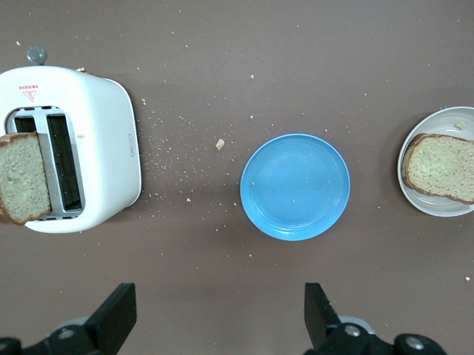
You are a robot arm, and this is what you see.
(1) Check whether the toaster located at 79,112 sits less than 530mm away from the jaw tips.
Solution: yep
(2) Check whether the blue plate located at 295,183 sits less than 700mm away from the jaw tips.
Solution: yep
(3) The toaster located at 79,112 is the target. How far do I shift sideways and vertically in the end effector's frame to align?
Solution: left 192mm; up 130mm
